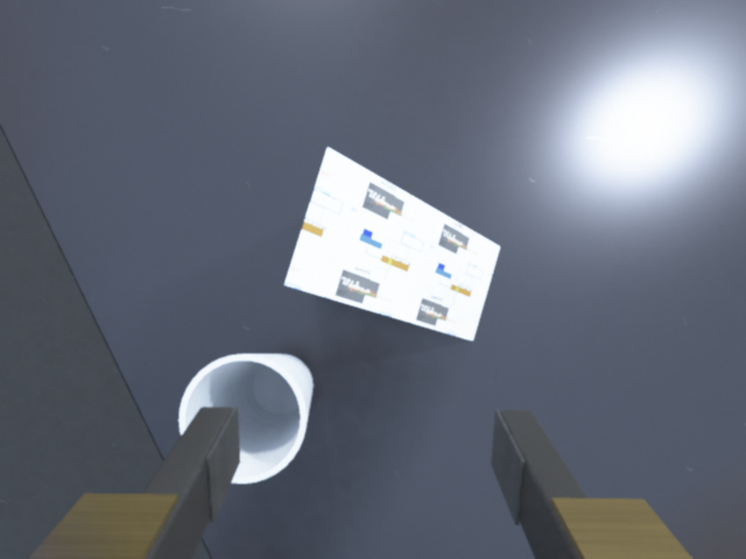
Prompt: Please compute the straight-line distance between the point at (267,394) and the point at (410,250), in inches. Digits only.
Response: 6.0

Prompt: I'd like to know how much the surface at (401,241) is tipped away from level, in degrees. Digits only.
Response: 45

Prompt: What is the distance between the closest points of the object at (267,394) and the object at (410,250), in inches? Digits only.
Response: 1.5

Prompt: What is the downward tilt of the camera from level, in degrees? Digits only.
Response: 87

